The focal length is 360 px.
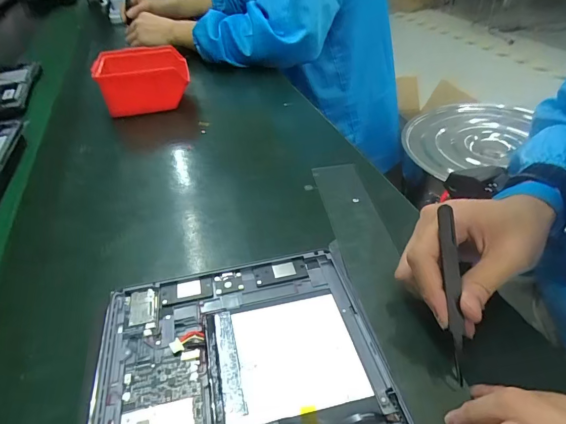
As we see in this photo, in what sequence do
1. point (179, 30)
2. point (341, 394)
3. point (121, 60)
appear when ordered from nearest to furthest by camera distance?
point (341, 394) → point (121, 60) → point (179, 30)

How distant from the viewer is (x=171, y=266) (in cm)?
32.6

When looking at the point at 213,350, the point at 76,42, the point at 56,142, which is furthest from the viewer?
the point at 76,42

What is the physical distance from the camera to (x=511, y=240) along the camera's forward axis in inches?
9.60

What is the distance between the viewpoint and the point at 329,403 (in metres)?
0.203

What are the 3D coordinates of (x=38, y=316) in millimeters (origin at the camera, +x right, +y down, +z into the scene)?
(-198, 85, 293)

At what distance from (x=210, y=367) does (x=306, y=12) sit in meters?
0.640

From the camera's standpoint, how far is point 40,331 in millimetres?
281

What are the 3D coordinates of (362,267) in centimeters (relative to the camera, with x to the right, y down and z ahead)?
(6.9, 4.8, 31.3)

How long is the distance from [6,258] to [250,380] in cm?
28.7

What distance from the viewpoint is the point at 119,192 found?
0.409 meters

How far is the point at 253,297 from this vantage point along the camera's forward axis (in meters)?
0.261

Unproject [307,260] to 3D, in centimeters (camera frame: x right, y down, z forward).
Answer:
(2.0, 3.9, 28.5)

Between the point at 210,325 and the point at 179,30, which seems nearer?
the point at 210,325

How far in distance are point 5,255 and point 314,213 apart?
0.307 m

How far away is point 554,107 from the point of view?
0.376 m

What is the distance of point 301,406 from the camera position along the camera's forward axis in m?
0.201

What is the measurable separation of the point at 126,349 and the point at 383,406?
6.31 inches

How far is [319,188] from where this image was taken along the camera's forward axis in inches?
15.59

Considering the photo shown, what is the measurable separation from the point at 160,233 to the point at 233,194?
9.2 centimetres

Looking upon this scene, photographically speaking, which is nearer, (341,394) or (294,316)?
(341,394)

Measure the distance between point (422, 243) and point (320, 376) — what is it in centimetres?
10.9
